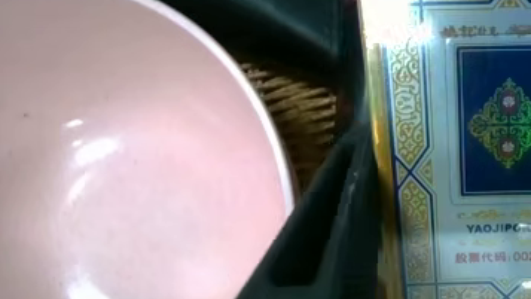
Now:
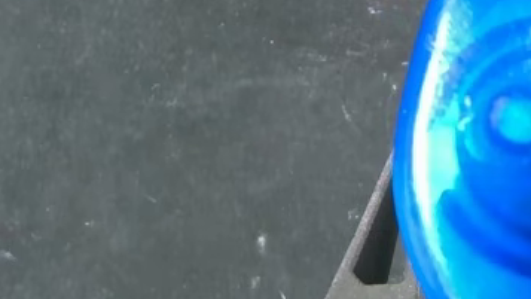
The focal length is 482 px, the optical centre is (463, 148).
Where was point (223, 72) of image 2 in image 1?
out of view
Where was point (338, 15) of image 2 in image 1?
out of view
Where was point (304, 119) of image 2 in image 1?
out of view
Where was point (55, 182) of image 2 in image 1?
out of view
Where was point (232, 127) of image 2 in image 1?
out of view
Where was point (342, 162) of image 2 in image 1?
out of view
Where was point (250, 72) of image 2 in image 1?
out of view
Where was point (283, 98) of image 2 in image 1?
out of view
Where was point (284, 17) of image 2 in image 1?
out of view
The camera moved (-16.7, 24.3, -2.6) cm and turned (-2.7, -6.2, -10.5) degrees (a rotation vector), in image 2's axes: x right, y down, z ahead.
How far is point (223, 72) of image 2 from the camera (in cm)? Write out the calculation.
Match in image 1: out of view, so can't triangulate
Depth ≈ 21.6 cm
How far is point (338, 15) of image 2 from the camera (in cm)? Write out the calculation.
Match in image 1: out of view, so can't triangulate
Depth ≈ 21.9 cm
